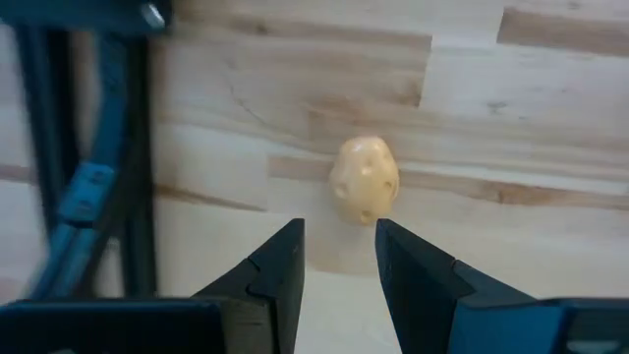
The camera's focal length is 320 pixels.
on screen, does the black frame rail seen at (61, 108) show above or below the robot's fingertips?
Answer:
In the image, the black frame rail seen at (61, 108) is above the robot's fingertips.
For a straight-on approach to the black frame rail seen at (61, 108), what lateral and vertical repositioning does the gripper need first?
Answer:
Move 0.179 meters to the left and 0.029 meters up to align with the black frame rail seen at (61, 108).
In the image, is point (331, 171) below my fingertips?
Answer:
No.
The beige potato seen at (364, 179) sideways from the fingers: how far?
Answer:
My estimate is 0.018 meters to the right.
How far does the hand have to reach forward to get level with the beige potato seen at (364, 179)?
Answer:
0.084 meters in the pointing direction.
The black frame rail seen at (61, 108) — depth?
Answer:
About 0.207 meters.
